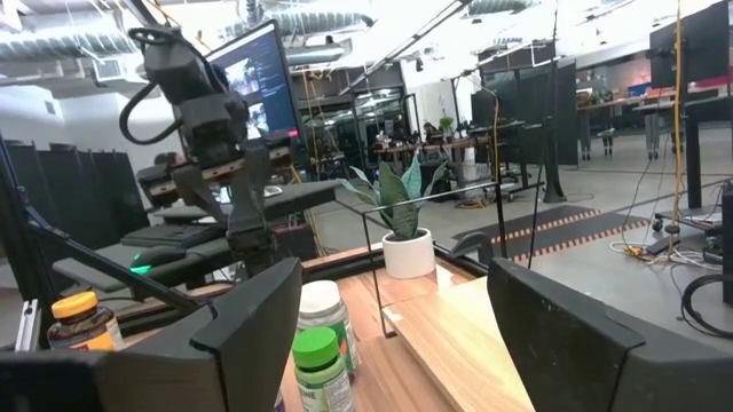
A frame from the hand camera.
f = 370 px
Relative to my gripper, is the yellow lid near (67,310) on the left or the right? Left for the yellow lid near (67,310).
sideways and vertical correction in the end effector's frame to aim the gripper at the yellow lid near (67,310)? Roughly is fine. It's 0.31 metres to the left and 0.17 metres down.
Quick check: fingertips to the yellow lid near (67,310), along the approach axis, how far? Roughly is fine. The yellow lid near (67,310) is 0.21 metres ahead.
